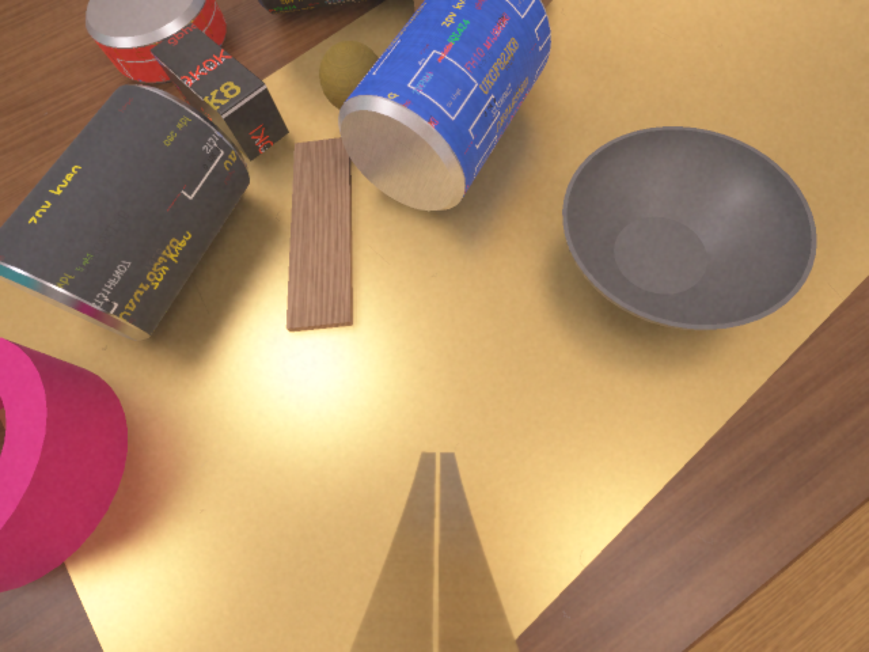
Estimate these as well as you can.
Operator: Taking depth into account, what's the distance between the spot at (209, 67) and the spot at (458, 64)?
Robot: 159 millimetres
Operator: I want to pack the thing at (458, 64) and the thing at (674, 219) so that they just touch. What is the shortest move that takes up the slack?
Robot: 44 millimetres
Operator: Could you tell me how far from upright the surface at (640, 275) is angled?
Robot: 90°
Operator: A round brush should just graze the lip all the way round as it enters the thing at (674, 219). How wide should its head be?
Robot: 106 millimetres
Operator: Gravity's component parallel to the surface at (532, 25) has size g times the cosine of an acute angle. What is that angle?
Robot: 35°
